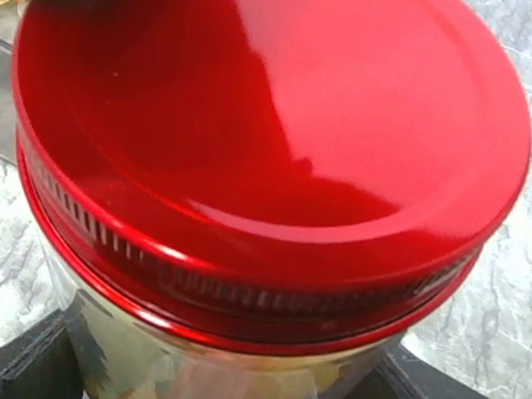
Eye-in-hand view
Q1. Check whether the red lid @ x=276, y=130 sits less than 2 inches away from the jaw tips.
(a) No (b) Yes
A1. a

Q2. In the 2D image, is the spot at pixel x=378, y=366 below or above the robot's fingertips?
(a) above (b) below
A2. b

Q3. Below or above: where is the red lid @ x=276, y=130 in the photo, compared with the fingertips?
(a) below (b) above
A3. b

